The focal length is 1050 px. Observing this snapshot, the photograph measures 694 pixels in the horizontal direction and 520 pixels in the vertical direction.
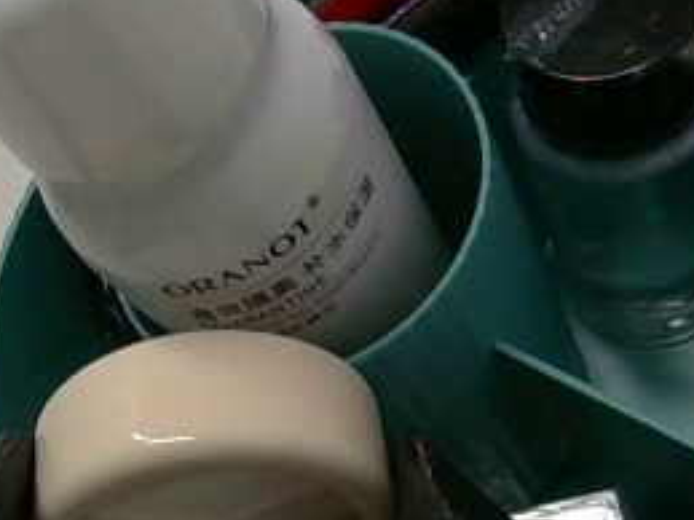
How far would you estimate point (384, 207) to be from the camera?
14.4 cm

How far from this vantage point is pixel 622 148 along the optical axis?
6.40 inches

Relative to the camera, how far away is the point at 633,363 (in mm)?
224

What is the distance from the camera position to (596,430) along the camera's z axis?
0.162 metres

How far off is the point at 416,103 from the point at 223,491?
2.87 inches

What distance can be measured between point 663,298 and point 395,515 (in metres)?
0.087

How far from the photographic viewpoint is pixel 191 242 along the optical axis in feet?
0.417

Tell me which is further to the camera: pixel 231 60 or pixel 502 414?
pixel 502 414

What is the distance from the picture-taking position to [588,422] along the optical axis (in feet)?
0.528

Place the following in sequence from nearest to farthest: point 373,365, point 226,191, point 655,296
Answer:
1. point 226,191
2. point 373,365
3. point 655,296

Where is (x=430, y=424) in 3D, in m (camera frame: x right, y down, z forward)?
(0.013, 0.026, 0.164)

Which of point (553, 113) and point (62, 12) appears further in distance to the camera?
point (553, 113)

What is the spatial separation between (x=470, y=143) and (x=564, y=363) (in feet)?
0.181

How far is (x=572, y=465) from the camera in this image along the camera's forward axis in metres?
0.180

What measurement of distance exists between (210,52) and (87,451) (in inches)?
1.90

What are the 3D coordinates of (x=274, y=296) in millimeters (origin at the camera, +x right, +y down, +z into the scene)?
(-10, 5, 138)

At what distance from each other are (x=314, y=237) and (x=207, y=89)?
0.028 m

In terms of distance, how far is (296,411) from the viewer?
0.126 metres

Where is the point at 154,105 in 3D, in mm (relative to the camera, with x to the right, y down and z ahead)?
(-21, -16, 111)

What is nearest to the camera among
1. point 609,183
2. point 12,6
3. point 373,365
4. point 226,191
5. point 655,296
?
point 12,6

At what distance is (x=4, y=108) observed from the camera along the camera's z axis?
0.356 feet

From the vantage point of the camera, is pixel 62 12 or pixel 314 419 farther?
pixel 314 419
